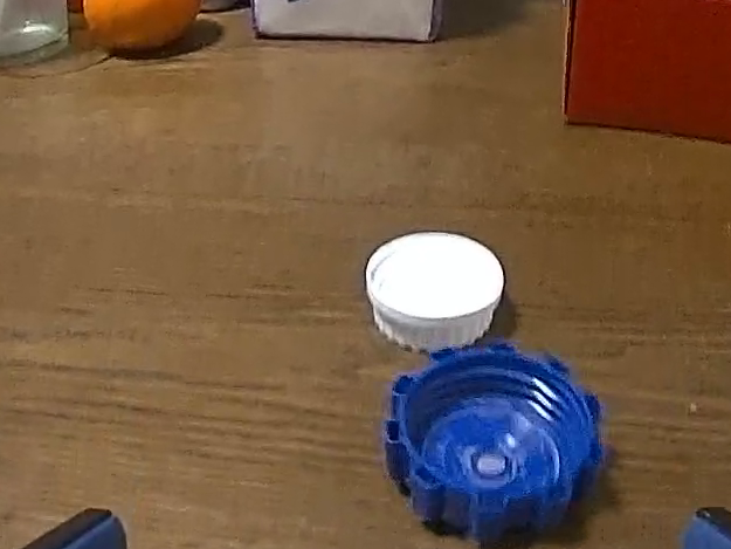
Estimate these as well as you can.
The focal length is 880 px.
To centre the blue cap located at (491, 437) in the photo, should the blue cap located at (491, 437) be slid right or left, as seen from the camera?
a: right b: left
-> b
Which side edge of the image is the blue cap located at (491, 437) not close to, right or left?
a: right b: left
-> b
